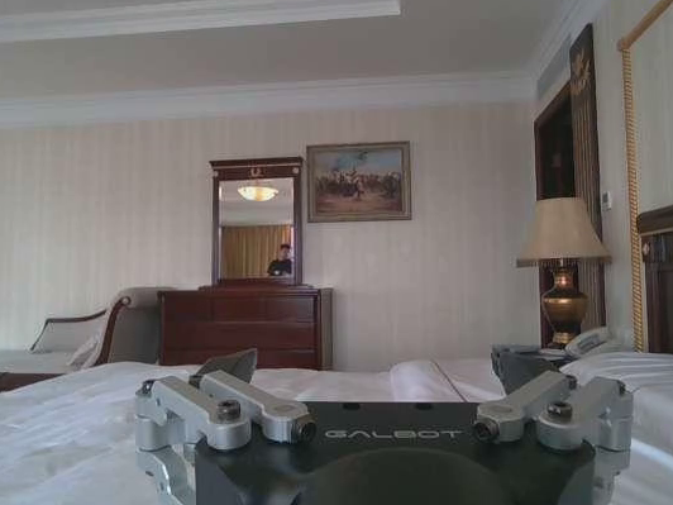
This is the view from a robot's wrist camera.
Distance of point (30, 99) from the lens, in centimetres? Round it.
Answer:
414 centimetres
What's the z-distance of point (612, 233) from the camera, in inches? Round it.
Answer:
91 inches
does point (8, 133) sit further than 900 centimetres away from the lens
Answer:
no
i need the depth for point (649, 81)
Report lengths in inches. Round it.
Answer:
76 inches
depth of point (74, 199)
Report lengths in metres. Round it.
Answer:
4.14 metres
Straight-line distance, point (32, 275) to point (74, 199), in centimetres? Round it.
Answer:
71 centimetres
